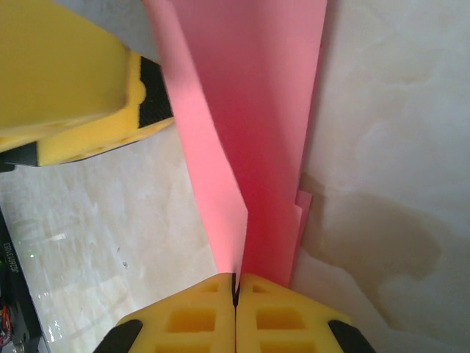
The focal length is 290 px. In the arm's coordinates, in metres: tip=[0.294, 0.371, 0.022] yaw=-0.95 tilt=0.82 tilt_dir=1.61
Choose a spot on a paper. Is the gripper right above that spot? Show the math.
Paper: pixel (240, 59)
Where the gripper would land: (255, 280)
Gap right in the picture ≈ -0.001 m
Gap up in the picture ≈ 0.074 m
Picture right, in the arm's axes = (cos(yaw), sin(yaw)) = (cos(-0.95), sin(-0.95)) = (0.582, -0.813)
Picture up, in the arm's axes = (-sin(yaw), cos(yaw)) = (0.813, 0.582)
Move = gap right × picture right + gap up × picture up = -0.001 × (0.582, -0.813) + 0.074 × (0.813, 0.582) = (0.060, 0.044) m
Goal = tip + move = (0.294, 0.371) + (0.060, 0.044) = (0.354, 0.415) m
Length of the move = √(0.060² + 0.044²) = 0.074 m
Lined up (within 0.02 m)? 0.074 ≥ 0.02, so no
